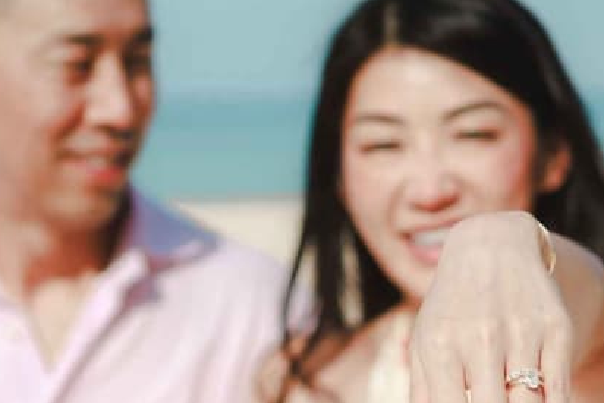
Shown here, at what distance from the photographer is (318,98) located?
7.59ft

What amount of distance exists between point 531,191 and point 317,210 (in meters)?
0.43

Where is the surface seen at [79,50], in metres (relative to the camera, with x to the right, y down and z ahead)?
(-0.39, -0.26, 2.36)

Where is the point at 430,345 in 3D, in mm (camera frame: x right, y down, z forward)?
(110, 124, 1152)

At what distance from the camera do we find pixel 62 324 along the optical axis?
2460 mm

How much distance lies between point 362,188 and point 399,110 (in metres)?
0.13

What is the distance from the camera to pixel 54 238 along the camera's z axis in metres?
2.47

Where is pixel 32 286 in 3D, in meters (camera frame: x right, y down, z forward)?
(-0.50, 0.16, 2.49)

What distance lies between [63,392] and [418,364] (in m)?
1.32

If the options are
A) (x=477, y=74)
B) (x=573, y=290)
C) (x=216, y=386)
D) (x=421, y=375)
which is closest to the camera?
(x=421, y=375)

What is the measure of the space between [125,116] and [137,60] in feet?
0.41

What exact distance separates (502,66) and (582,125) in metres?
0.20

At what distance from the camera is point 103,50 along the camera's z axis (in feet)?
7.81

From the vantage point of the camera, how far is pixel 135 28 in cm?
241

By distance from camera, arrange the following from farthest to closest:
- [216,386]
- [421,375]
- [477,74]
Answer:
[216,386] > [477,74] > [421,375]

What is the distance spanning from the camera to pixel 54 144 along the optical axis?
2.38m

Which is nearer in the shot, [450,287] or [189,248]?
[450,287]

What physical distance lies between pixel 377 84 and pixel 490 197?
263mm

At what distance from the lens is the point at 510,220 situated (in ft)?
4.46

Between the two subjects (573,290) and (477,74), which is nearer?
(573,290)

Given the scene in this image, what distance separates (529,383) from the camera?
113cm

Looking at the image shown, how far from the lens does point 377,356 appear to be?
7.39 ft
